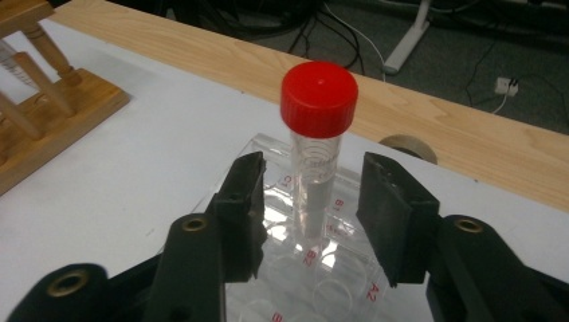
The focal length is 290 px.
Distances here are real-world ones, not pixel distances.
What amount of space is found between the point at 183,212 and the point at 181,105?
11.2 cm

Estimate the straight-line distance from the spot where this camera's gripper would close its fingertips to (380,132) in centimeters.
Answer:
16.8

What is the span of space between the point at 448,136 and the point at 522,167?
0.188 ft

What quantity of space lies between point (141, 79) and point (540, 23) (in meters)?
1.819

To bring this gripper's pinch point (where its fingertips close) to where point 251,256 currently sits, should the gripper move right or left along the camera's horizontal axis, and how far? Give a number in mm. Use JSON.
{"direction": "left", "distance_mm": 17}

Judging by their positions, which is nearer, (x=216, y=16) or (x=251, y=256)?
(x=251, y=256)

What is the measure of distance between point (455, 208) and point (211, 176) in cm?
16.9

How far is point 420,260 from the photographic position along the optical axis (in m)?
0.075

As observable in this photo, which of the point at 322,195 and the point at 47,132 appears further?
the point at 47,132

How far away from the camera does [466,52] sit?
128.9cm

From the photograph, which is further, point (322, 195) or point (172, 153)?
point (172, 153)

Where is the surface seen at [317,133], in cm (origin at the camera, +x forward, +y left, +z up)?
(7.8, -0.9, 0.7)

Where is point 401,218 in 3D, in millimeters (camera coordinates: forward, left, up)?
(73, -30, -15)

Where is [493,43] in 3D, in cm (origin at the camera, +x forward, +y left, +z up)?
(131.7, -95.2, 53.2)

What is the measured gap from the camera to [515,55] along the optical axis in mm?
1252

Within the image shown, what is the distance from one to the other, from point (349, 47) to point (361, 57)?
0.299 feet

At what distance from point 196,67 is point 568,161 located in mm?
357

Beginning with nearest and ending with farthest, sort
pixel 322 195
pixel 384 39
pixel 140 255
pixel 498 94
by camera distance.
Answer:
pixel 322 195 < pixel 140 255 < pixel 498 94 < pixel 384 39

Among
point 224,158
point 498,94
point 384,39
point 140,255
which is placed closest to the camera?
point 140,255

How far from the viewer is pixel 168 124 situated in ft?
0.828

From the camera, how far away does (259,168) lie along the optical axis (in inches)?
3.64

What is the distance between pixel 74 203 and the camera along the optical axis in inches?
8.25

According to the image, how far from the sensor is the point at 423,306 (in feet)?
0.515

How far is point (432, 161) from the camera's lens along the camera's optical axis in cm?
23.6

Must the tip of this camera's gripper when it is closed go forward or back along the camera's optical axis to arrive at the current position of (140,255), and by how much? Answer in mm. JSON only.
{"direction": "forward", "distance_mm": 71}

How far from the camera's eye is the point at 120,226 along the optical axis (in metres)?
0.197

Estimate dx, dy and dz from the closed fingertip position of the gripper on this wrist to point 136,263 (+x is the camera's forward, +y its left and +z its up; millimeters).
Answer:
(68, 101, -58)
